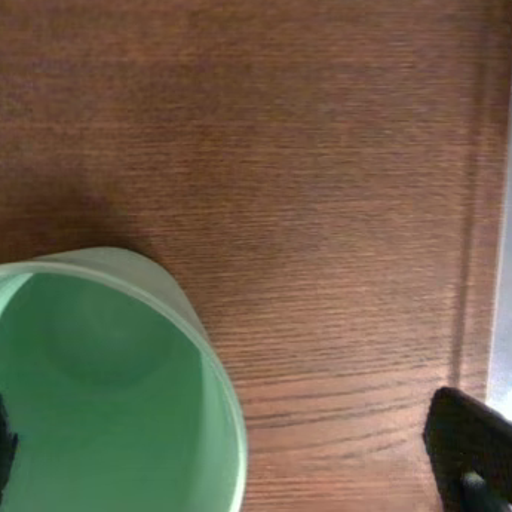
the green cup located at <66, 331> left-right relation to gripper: left
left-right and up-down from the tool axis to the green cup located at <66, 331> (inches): 2 left, 1 down
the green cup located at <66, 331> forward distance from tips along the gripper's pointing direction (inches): 3
